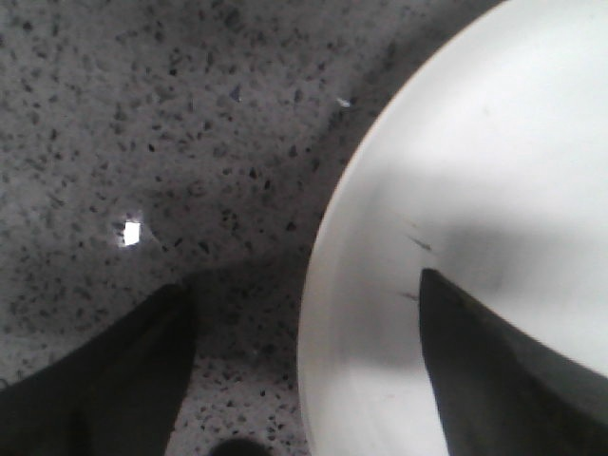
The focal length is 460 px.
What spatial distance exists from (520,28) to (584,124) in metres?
0.032

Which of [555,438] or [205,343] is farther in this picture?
[205,343]

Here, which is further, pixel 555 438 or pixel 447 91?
pixel 447 91

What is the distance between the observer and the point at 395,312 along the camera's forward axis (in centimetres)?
13.0

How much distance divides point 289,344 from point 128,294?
45 mm

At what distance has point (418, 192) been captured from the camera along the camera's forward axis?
124 mm

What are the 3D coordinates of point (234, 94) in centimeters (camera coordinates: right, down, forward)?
(-1.8, -2.8, 11.8)

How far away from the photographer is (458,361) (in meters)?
0.098

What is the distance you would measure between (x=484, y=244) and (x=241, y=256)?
66 mm

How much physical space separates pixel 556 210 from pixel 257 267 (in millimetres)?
83

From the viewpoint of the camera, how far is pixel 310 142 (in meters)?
0.121

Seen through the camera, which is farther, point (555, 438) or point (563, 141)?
point (563, 141)

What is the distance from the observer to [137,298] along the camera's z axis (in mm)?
124

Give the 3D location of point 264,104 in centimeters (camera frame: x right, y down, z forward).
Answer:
(-1.0, -2.6, 11.9)

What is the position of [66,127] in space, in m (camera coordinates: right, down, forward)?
(-0.059, -0.020, 0.116)

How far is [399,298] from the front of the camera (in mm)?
129

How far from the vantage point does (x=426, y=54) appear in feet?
0.395

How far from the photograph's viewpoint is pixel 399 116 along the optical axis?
118 mm

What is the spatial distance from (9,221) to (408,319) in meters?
0.108

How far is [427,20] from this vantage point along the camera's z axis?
11.9 centimetres

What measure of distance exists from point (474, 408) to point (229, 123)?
8.4 cm
